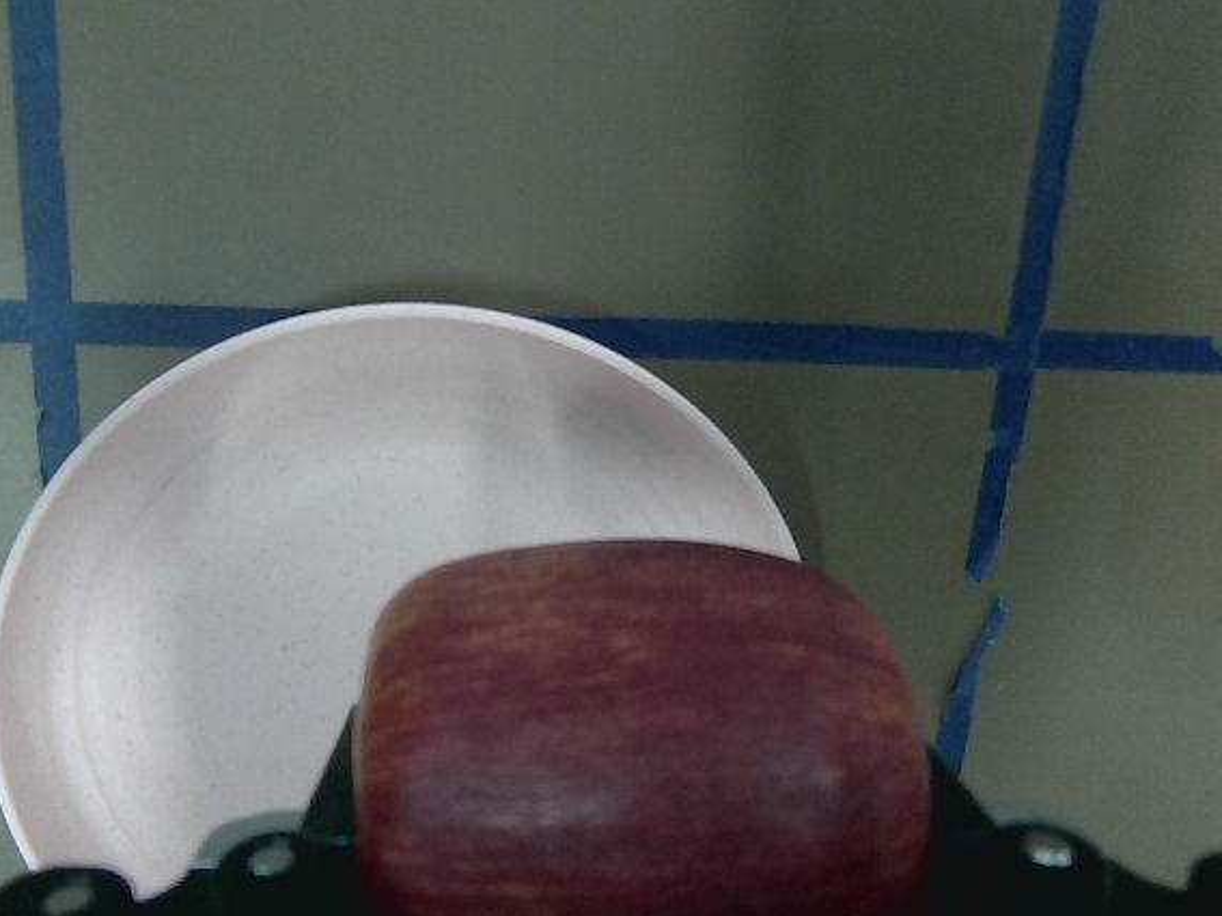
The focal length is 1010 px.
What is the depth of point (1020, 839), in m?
0.106
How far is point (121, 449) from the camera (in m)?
0.221
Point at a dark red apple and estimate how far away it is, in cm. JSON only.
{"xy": [645, 789], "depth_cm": 11.5}
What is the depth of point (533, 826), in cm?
11.1
